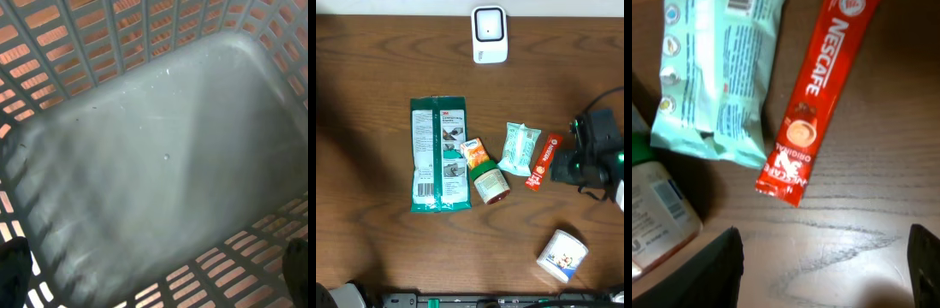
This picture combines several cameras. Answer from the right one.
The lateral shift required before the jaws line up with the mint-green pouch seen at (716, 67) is 64 millimeters to the left.
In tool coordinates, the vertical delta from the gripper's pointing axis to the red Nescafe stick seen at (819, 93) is 26 millimeters up.
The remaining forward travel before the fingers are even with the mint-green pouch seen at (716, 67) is 108 millimeters.
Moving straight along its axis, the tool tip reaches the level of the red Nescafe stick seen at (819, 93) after 105 millimeters.
